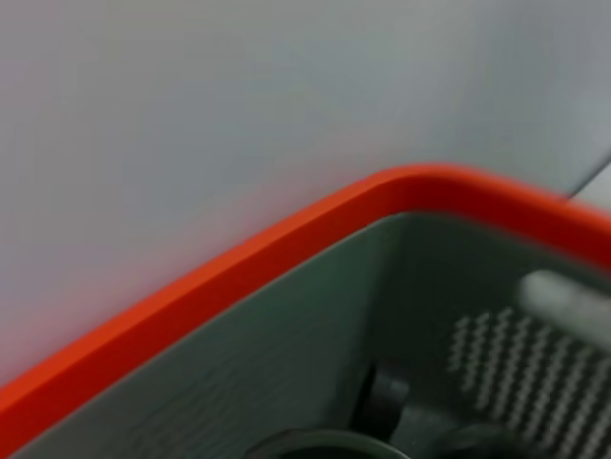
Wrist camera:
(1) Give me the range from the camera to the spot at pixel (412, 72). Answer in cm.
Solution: 29.5 cm
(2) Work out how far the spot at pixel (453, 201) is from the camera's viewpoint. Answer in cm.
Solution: 28.1 cm
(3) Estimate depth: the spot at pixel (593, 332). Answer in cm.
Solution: 27.9 cm
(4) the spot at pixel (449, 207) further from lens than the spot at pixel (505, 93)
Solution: no
